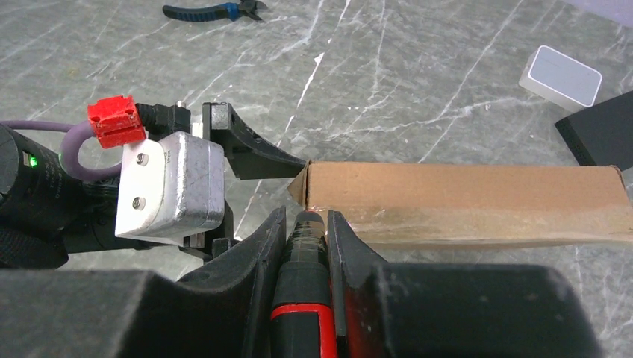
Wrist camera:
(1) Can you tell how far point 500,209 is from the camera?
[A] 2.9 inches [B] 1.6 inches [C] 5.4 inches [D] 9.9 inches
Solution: [D] 9.9 inches
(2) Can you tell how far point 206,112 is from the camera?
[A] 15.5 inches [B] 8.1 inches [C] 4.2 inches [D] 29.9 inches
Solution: [B] 8.1 inches
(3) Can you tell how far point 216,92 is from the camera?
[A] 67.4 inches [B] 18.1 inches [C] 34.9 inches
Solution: [B] 18.1 inches
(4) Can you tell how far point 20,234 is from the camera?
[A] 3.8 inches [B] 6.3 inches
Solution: [B] 6.3 inches
